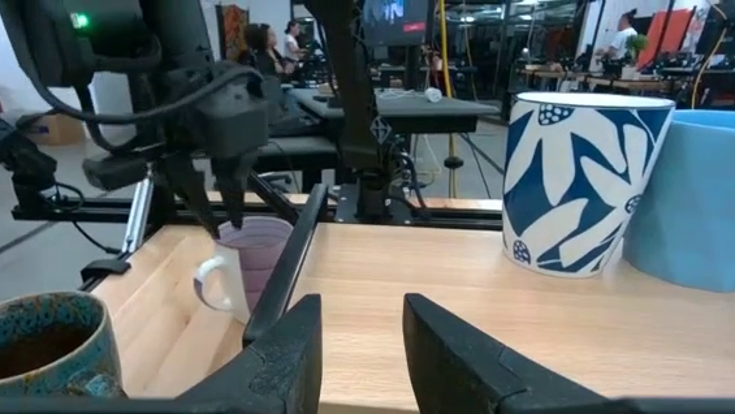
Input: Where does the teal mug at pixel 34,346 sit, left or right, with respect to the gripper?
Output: left
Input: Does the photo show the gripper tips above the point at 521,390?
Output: yes
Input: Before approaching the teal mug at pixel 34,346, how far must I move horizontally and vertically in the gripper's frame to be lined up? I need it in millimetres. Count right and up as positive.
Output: -230, -131
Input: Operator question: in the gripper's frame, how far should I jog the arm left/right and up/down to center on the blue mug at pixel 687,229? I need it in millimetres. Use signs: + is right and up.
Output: 208, -29
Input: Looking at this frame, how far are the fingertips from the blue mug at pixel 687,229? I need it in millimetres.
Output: 254
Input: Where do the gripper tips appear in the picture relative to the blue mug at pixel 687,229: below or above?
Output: below
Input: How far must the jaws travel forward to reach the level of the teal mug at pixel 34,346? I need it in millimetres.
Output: 167
